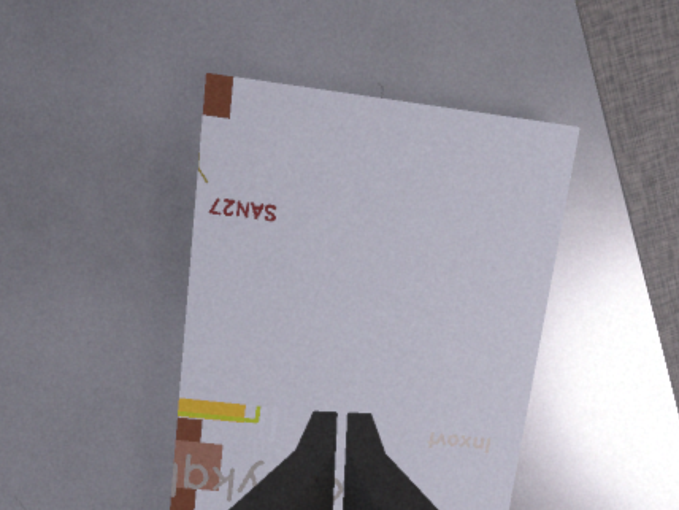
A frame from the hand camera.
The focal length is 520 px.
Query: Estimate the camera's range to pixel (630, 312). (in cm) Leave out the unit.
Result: 21.9
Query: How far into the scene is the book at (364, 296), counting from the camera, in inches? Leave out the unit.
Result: 7.9
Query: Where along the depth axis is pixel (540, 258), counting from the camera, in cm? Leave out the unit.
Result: 20.0
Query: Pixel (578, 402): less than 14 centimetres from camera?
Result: No
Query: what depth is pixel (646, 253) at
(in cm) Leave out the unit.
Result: 101.1
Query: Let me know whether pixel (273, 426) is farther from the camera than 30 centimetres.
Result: No
